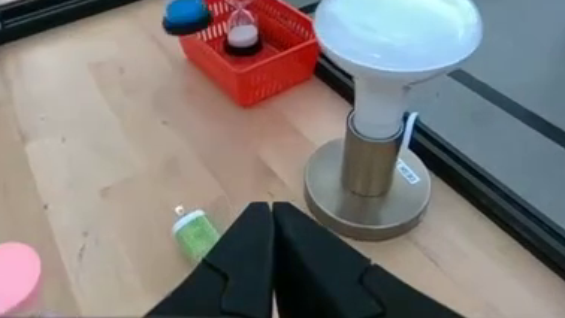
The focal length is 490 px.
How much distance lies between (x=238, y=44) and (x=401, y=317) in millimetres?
505

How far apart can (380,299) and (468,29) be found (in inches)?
9.74

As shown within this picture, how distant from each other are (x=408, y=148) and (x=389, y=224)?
0.312ft

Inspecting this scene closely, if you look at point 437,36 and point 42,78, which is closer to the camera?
point 437,36

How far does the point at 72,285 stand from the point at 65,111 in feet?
0.697

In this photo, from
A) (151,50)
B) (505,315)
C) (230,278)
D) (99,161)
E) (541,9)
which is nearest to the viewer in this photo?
(230,278)

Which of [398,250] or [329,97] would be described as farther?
[329,97]

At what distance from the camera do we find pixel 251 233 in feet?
0.283

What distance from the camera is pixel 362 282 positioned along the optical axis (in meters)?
0.070

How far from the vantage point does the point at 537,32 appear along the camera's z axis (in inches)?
84.79

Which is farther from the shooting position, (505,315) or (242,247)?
(505,315)

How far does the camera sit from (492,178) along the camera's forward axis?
39.7 centimetres

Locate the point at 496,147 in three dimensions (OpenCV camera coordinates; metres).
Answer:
(0.688, -0.042, 1.667)

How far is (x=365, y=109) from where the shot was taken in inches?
12.86

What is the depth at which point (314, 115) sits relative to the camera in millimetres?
476

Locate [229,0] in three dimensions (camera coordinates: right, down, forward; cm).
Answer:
(-5.9, -17.4, 52.1)

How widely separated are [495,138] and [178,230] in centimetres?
155.8

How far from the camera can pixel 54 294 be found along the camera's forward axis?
1.112ft

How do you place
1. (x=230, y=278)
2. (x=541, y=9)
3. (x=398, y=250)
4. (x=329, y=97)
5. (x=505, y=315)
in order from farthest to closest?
(x=541, y=9) > (x=329, y=97) > (x=398, y=250) > (x=505, y=315) > (x=230, y=278)

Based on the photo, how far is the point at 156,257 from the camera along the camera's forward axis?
363 mm

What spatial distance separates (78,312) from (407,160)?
27.6 cm

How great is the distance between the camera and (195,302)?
0.062 m

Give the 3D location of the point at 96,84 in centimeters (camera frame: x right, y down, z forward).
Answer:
(-20.7, -8.3, 51.5)
